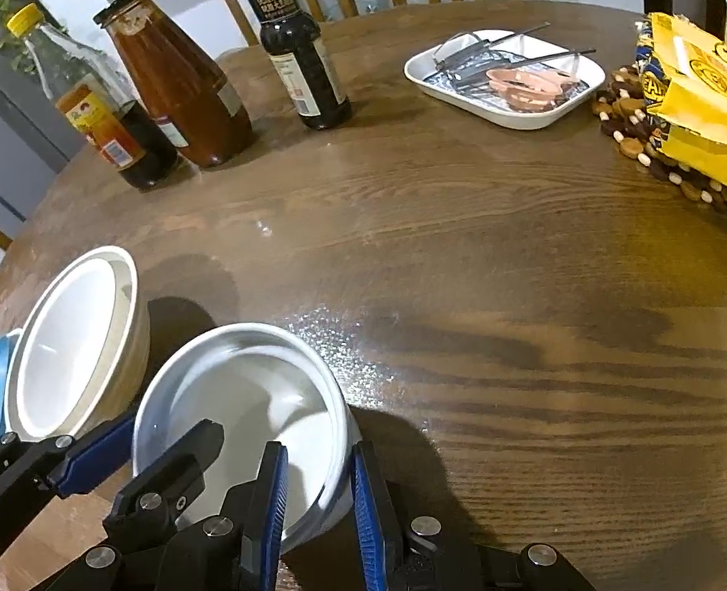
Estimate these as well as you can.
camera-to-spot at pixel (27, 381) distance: 186 millimetres
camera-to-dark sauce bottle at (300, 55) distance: 248 millimetres
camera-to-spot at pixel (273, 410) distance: 151 millimetres
